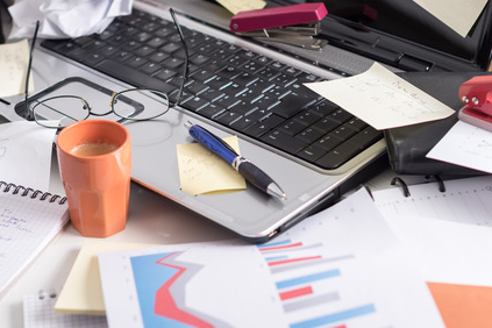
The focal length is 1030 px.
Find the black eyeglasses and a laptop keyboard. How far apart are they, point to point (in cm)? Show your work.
Black eyeglasses: pixel (116, 105), depth ~ 76.3 cm
Laptop keyboard: pixel (226, 87), depth ~ 77.6 cm
Offset in the image plane ~ 8.3 cm
Depth offset = 77.6 - 76.3 = 1.3 cm
Distance = sqrt(offset in the image plane**2 + depth offset**2) = sqrt(8.3**2 + 1.3**2) = 8.4 cm
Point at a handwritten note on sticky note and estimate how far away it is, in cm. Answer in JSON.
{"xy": [382, 99], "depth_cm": 72.7}
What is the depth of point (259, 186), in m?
0.66
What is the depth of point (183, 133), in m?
0.73
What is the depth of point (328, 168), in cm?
68.1
